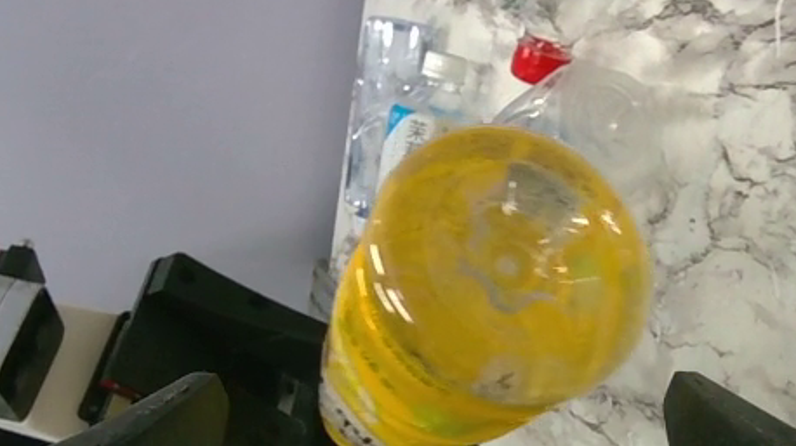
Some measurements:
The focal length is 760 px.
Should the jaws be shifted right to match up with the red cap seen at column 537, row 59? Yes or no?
yes
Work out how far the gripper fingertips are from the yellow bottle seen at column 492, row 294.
From the fingertips, the distance to the yellow bottle seen at column 492, row 294 comes to 2.7 centimeters.
